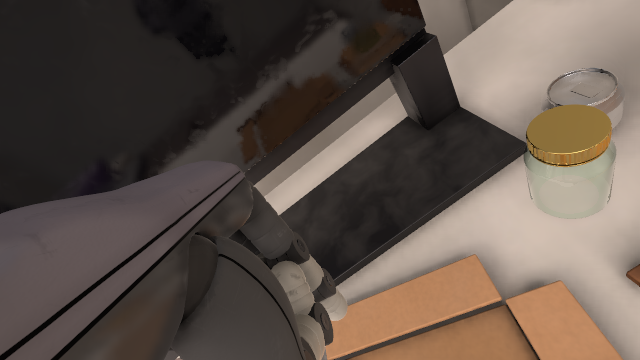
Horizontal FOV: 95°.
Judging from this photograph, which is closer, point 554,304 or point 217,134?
point 554,304

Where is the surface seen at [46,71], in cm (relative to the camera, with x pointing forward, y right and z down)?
(28.7, -26.4, -10.5)

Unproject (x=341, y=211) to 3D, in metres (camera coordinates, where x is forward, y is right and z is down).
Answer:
(0.463, 0.034, 0.049)

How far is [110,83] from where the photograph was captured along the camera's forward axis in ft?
1.01

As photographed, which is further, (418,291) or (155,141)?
(155,141)

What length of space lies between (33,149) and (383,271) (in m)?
0.42

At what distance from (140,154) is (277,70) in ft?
0.64

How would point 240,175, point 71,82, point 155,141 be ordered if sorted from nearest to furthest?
1. point 240,175
2. point 71,82
3. point 155,141

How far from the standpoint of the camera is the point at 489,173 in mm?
372

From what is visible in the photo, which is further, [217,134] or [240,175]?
[217,134]

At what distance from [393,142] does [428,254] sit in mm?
197

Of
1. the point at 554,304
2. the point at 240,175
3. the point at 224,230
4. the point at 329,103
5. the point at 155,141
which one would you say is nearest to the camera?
the point at 224,230

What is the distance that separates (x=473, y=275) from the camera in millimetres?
305

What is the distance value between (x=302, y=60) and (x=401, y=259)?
27.6cm

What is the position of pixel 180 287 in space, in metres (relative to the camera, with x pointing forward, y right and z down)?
(0.062, -0.029, 0.022)

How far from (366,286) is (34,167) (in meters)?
0.41

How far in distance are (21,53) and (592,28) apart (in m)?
0.69

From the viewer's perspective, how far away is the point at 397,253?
1.271 ft

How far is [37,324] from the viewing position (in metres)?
0.04

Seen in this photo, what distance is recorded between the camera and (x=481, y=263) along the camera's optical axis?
0.31 m

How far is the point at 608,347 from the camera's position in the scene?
0.23m

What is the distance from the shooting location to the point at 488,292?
0.29m

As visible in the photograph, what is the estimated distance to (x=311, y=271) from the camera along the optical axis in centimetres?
14.2
